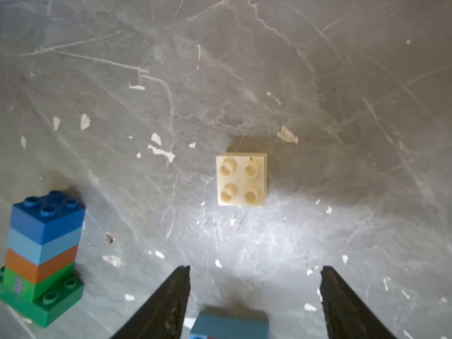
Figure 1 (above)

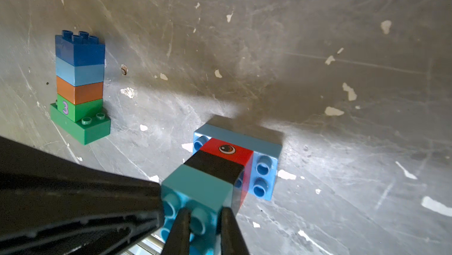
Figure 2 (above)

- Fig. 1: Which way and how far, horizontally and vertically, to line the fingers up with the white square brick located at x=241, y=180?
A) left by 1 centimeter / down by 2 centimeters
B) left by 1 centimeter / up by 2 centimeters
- B) left by 1 centimeter / up by 2 centimeters
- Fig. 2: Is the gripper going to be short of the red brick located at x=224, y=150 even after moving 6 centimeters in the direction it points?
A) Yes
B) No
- B) No
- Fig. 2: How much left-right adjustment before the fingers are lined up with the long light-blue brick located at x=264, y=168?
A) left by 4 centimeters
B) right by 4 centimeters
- B) right by 4 centimeters
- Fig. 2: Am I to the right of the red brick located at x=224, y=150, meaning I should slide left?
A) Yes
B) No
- B) No
